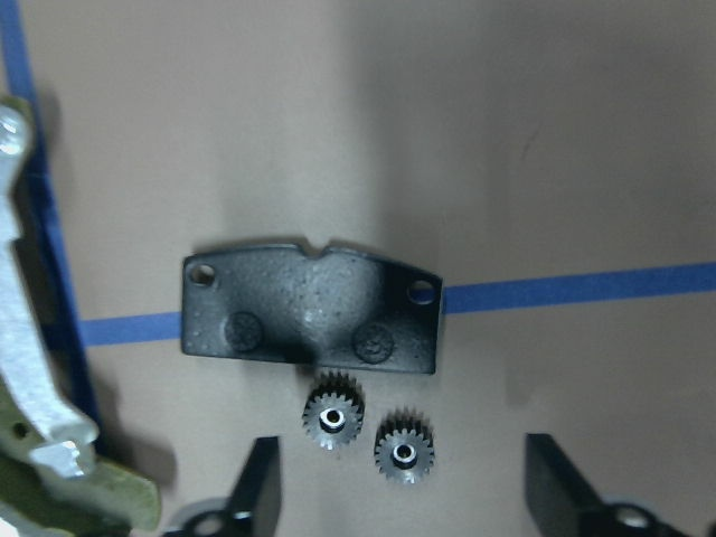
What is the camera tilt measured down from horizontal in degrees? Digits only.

80

